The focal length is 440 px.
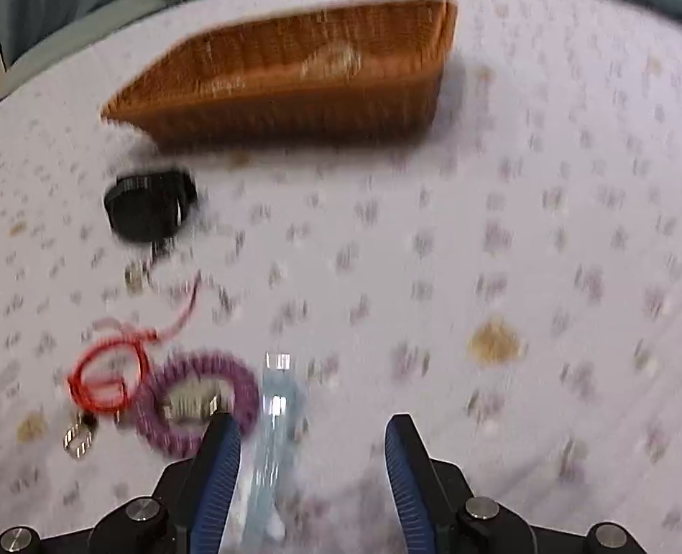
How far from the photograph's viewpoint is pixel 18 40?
1496mm

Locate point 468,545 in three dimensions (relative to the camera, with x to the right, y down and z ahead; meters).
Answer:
(0.024, 0.048, 0.067)

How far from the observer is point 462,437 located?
146 mm

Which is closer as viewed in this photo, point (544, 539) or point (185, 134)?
point (544, 539)

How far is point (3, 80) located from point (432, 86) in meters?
1.744

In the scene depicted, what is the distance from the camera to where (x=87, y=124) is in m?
0.458

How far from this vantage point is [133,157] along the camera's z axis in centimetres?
36.3

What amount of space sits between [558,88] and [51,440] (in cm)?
42.8

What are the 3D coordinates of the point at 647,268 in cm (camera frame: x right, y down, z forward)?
(15.1, -0.8, 18.0)

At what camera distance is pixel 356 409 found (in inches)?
6.41

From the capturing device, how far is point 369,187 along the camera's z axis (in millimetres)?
263

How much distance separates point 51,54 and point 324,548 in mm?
1680

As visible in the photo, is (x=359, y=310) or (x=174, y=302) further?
(x=174, y=302)

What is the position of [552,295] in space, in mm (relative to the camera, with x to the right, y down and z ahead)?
(94, 7, 180)

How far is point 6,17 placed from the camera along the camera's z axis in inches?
53.28

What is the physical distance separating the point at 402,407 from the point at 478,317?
52 millimetres

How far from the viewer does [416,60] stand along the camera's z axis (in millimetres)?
362

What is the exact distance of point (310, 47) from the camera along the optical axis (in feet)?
1.305

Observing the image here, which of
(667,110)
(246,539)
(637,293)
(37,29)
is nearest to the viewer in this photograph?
(246,539)

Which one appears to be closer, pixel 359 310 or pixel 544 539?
pixel 544 539

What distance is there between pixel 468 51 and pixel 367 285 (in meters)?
0.343

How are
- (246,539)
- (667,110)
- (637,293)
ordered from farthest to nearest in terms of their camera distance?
(667,110), (637,293), (246,539)

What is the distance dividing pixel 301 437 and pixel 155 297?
4.90 inches
